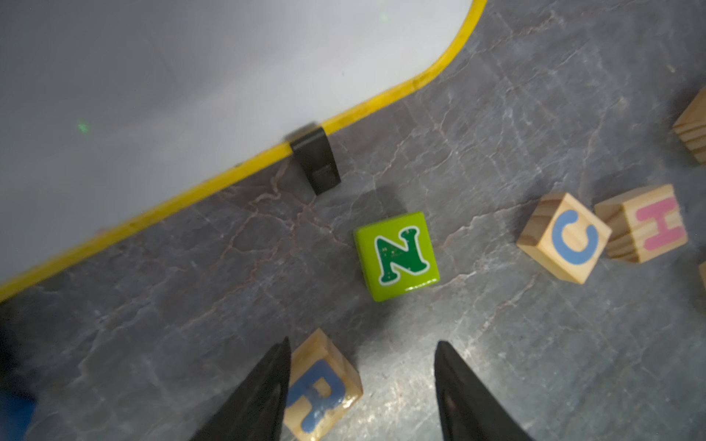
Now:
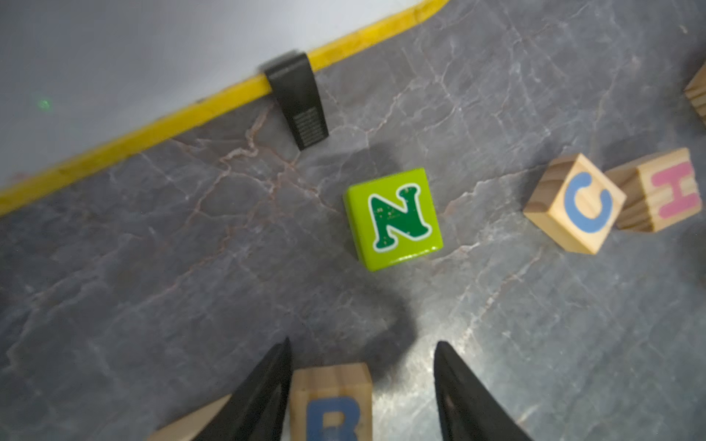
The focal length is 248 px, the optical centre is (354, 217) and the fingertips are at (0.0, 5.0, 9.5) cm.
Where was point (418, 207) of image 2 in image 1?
[418, 246]
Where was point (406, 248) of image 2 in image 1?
[407, 281]
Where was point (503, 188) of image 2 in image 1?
[498, 222]
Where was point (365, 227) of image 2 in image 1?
[371, 264]
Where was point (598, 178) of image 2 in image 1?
[584, 214]
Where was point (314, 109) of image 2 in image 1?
[329, 166]
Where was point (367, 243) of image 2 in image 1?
[373, 278]
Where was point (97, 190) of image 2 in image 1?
[150, 230]
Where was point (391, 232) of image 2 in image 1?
[394, 268]
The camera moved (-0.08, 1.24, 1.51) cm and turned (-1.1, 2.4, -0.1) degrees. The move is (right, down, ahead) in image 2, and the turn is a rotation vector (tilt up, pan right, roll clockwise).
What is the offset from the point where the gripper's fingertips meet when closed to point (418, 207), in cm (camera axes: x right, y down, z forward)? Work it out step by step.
Match in image 1: (418, 246)
Lens distortion: small
Corrected for the turn = (418, 246) rotated by (1.1, -2.4, 0.1) degrees = (407, 241)
Disparity in y = 241 - 207 = 34 px
Pixels from centre = 241 - 217 = 24 px
Depth = (focal length * move down - pixels from centre * move ahead) / disparity = (248 * 1.24 - 24 * 1.51) / 34 = (307.52 - 36.24) / 34 = 271.28 / 34 = 8.0 cm
Right of the camera = (x - centre x) * depth / focal length = (418 - 354) * 8.0 / 248 = 2.1 cm
Down from the camera = (y - centre y) * depth / focal length = (207 - 217) * 8.0 / 248 = -0.3 cm
Offset = (right, down, depth) - fingertips = (2.1, -0.3, 8.0) - (0.0, 5.0, 9.5) = (2.1, -5.3, -1.5) cm
Is that point where the fingertips would close? no
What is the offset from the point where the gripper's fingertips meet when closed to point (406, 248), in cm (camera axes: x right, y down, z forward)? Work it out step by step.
Match in image 1: (407, 281)
Lens distortion: small, but non-square pixels can throw off triangulation
Depth by eye: about 8.6 cm
Right of the camera = (x - centre x) * depth / focal length = (406 - 354) * 8.6 / 248 = 1.8 cm
Down from the camera = (y - centre y) * depth / focal length = (248 - 217) * 8.6 / 248 = 1.1 cm
Offset = (right, down, depth) - fingertips = (1.8, 1.1, 8.6) - (0.0, 5.0, 9.5) = (1.8, -3.9, -0.9) cm
Is that point where the fingertips would close? no
